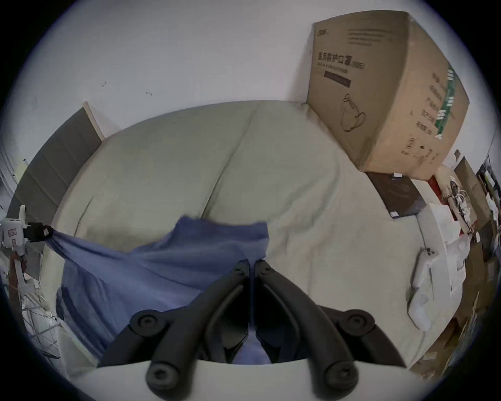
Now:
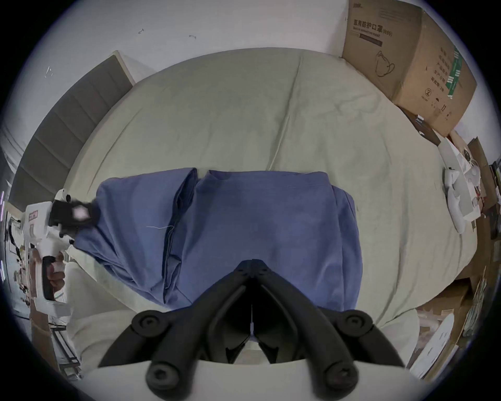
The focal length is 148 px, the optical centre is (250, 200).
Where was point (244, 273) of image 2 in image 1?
on the gripper
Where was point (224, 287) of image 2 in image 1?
on the gripper
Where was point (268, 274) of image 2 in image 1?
on the gripper
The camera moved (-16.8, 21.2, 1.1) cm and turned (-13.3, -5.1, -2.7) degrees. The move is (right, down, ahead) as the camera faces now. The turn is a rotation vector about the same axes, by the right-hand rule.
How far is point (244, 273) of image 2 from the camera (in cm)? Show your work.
In image 1: it moves with the camera, so can't triangulate
Estimated depth ~ 8.5 cm
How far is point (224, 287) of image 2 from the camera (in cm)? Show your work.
In image 1: it moves with the camera, so can't triangulate
Estimated depth ~ 7.2 cm
